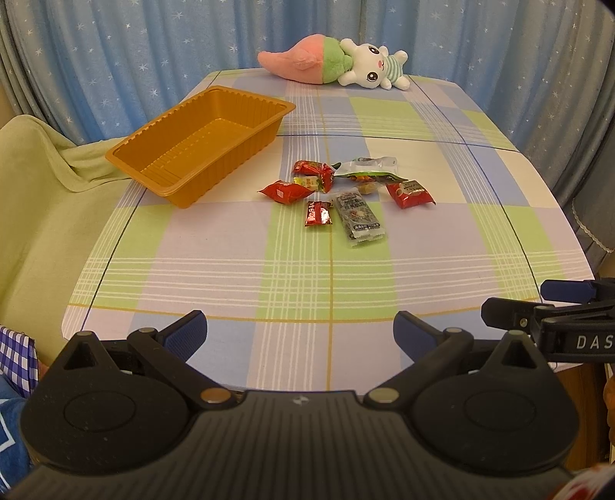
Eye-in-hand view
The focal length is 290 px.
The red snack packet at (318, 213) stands 0.6 in high.
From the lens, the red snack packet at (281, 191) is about 14.7 in away.
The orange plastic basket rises 2.6 in from the table.
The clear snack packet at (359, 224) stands 0.9 in high.
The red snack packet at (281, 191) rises 1.1 in from the table.
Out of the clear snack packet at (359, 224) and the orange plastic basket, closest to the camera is the clear snack packet.
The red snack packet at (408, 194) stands 1.1 in high.
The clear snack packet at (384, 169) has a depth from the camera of 16.0 in.
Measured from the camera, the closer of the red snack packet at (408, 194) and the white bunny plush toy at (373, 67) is the red snack packet.
